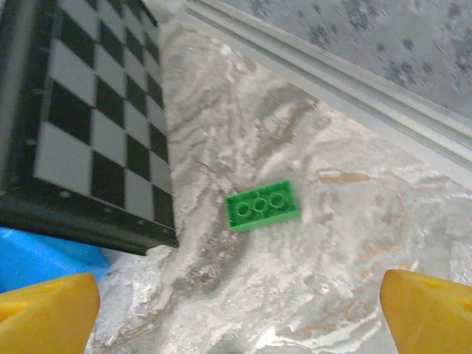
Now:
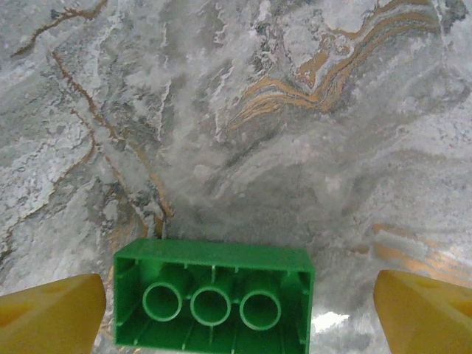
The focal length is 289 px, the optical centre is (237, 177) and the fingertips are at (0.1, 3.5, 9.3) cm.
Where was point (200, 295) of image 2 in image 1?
[256, 204]
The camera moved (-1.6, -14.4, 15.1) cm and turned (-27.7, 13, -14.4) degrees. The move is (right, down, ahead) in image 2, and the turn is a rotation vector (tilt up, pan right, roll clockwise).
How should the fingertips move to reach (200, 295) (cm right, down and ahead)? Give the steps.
Match in image 1: (256, 204)
Lens distortion: small
Without the rotation = (256, 204) rotated by (27.7, -13, 14.4) degrees = (199, 54)
Parallax in y = 54 - 295 = -241 px
Pixels from centre = 54 - 177 = -123 px
Depth = (focal length * move down - pixels from centre * move ahead) / parallax = (289 * (-14.4) - (-123) * 15.1) / (-241) = (-4161.6 - (-1857.3)) / (-241) = -2304.3 / (-241) = 9.6 cm
Right of the camera = (x - centre x) * depth / focal length = (200 - 237) * 9.6 / 289 = -1.2 cm
Down from the camera = (y - centre y) * depth / focal length = (295 - 177) * 9.6 / 289 = 3.9 cm
Offset = (right, down, depth) - fingertips = (-1.2, 3.9, 9.6) - (0.1, 3.5, 9.3) = (-1.3, 0.4, 0.3) cm
Between the fingers? yes
